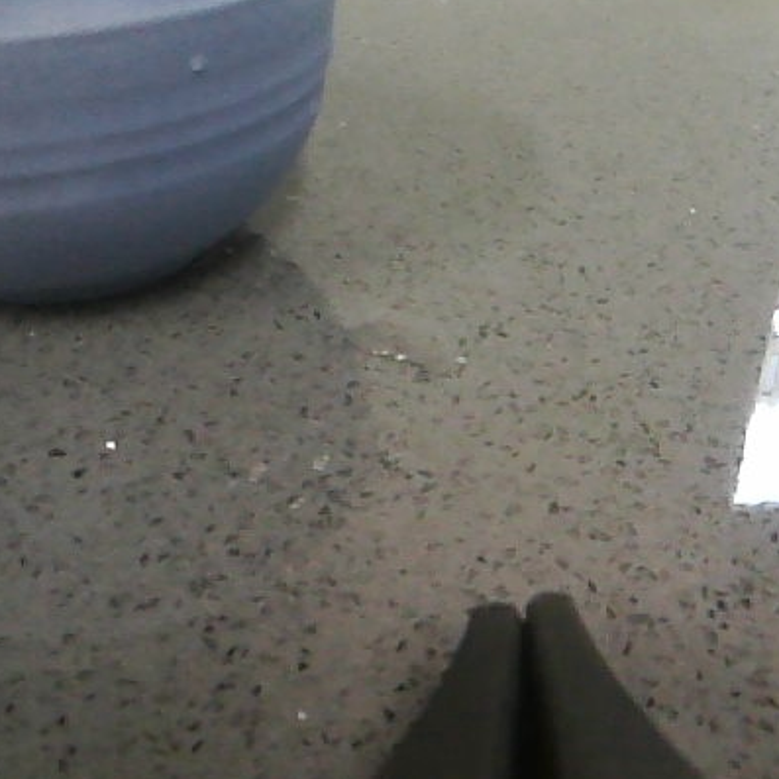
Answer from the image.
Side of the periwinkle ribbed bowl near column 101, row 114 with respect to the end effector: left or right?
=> left
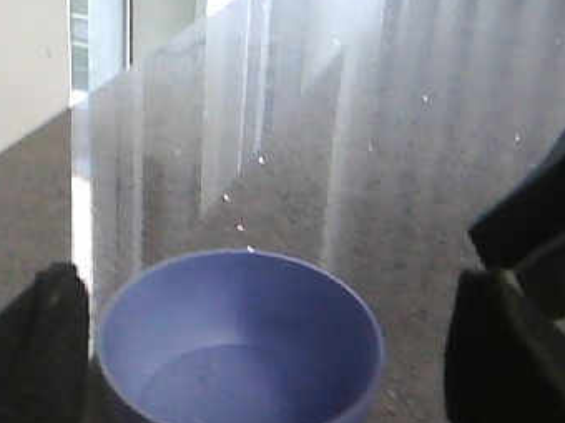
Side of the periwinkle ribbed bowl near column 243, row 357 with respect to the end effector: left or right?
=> left
